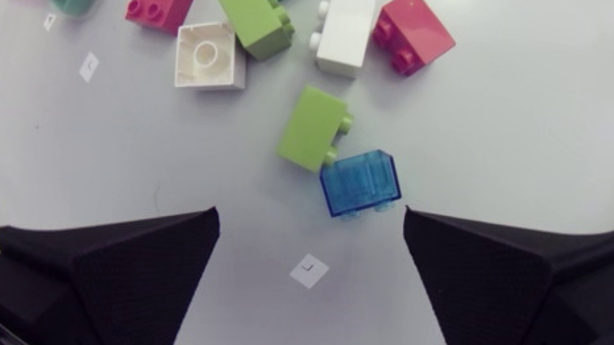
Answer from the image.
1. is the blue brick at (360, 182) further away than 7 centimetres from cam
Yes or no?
yes
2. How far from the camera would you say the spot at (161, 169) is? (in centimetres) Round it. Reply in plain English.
It's about 16 centimetres away.
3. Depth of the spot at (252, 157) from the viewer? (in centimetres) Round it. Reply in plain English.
About 16 centimetres.
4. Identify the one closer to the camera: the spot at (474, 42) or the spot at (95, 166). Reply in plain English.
I'd say the spot at (474, 42).
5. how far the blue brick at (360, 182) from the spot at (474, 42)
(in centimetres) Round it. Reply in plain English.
Roughly 10 centimetres.
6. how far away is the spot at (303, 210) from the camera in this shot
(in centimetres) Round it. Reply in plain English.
Looks like 16 centimetres.
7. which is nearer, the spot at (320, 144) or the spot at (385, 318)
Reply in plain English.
It's the spot at (320, 144).
